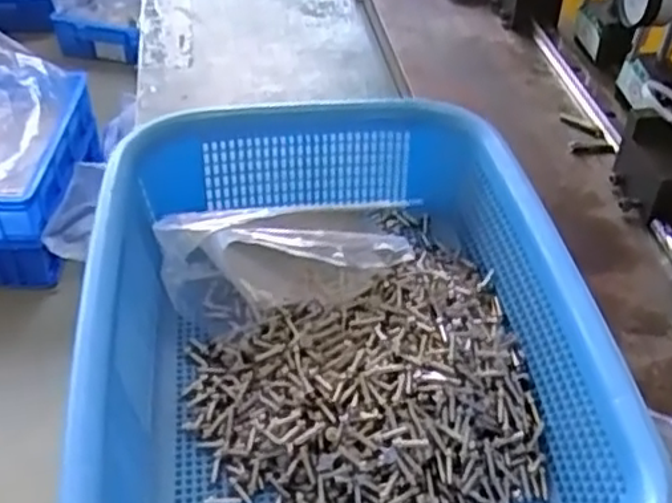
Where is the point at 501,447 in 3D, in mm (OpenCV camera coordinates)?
(73, 87, 353)

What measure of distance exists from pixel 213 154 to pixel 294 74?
19.3 centimetres

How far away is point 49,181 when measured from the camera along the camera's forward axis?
4.995 ft

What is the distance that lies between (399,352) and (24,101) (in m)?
1.439

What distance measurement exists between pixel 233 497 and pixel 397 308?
11.1 centimetres

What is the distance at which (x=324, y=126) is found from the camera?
1.504ft

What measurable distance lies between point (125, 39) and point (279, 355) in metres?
1.908

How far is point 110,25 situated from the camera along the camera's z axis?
2092 millimetres

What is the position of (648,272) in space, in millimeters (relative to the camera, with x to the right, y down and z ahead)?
(171, 12, 425)

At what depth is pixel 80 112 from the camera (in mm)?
1692

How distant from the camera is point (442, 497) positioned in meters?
0.334

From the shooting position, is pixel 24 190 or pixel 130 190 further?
pixel 24 190

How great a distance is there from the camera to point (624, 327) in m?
0.400

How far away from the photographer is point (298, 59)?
63.9 centimetres

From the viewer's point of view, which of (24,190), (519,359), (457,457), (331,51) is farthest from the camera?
(24,190)

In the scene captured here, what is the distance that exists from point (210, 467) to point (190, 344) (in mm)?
70

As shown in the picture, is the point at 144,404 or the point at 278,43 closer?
the point at 144,404

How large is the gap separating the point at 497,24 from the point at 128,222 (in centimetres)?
36.3

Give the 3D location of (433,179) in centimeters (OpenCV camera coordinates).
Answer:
(5.8, -4.2, 46.6)

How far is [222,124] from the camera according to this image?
45.2 cm

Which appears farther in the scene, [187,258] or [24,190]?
[24,190]

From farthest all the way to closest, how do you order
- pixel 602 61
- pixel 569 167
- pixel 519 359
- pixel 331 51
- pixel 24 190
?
pixel 24 190, pixel 331 51, pixel 602 61, pixel 569 167, pixel 519 359

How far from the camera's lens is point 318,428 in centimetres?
35.3
